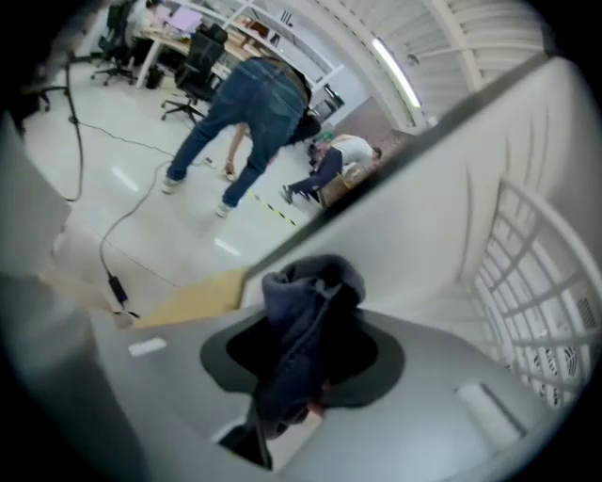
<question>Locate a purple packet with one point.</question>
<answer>There isn't a purple packet in this view.</answer>
